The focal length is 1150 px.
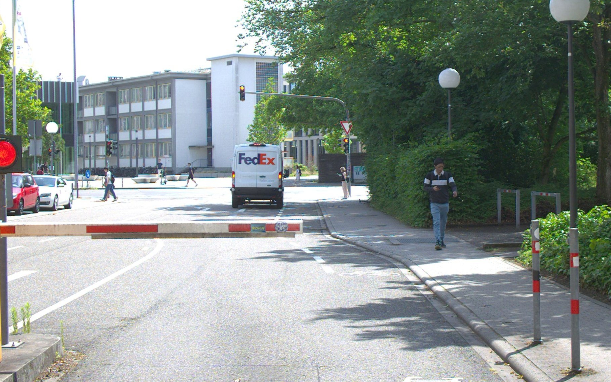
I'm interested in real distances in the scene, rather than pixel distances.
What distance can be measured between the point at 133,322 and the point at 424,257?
881cm

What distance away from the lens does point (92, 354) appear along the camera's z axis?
9.46 meters

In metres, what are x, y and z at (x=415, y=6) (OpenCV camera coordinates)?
(3.21, -5.34, 33.35)

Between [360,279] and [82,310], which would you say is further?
[360,279]

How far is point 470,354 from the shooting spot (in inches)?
379

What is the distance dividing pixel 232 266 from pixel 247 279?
7.12ft

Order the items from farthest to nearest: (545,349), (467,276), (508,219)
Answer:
(508,219) > (467,276) > (545,349)

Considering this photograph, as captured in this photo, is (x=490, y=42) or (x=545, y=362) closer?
(x=545, y=362)

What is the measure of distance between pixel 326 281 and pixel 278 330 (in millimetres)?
4896

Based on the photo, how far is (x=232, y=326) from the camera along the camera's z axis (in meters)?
11.3

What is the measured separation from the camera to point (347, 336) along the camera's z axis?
1063 cm

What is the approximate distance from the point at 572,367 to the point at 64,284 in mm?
8503

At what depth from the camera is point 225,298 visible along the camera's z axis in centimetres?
1383

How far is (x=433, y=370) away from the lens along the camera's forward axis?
8.91 m

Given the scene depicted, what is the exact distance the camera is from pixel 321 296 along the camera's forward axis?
14.1m

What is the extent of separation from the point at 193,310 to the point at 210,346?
269 centimetres

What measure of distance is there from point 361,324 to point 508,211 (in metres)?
16.8

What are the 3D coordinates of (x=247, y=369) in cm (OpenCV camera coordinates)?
(-44, 136, 881)

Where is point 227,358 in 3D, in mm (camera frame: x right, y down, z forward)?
(-628, 1342, 9291)

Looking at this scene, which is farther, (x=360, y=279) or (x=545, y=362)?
(x=360, y=279)

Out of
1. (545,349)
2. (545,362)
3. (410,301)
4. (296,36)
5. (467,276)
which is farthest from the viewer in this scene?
(296,36)

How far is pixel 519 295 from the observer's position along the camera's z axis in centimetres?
1340

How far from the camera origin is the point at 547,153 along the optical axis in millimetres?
35403
